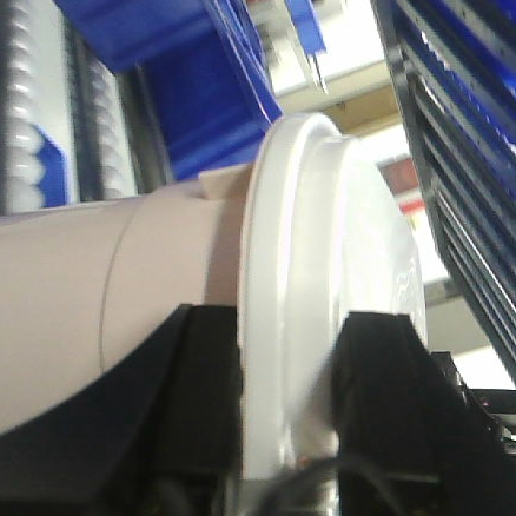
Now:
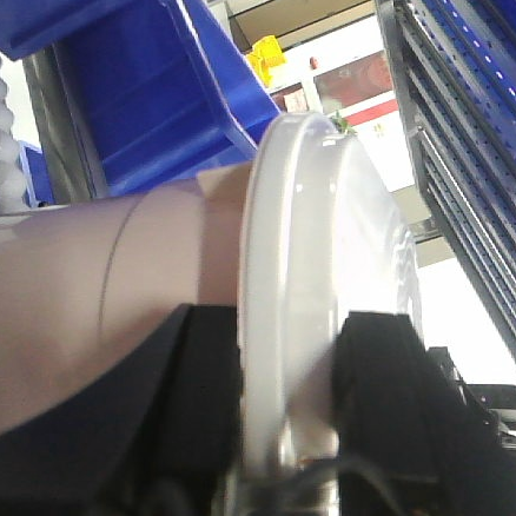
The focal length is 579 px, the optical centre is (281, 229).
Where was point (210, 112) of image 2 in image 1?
[247, 113]
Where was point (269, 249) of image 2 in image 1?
moved
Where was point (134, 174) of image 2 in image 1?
[188, 162]
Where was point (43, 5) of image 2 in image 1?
[135, 33]
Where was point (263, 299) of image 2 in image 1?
moved
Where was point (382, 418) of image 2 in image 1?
on the gripper
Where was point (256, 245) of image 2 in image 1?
moved
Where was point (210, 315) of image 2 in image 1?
on the gripper
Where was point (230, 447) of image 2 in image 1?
on the gripper
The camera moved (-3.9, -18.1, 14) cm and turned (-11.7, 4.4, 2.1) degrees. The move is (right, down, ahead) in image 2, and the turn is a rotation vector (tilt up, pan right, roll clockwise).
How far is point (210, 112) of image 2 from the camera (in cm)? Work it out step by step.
Same point in image 1: (247, 113)
Lens distortion: small
With the camera's turn undone = (247, 113) rotated by (11.7, -4.4, -2.1) degrees = (191, -16)
Shift in y = -16 - 112 = -128 px
Pixels from centre = -16 - 229 = -245 px
Depth = (focal length × move down - pixels from centre × move ahead) / shift = (579 × (-18.1) - (-245) × 14) / (-128) = (-10479.9 - (-3430)) / (-128) = -7049.9 / (-128) = 55.1 cm
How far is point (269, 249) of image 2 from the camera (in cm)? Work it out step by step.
Same point in image 1: it moved, so can't triangulate
Depth by eye ≈ 10.6 cm
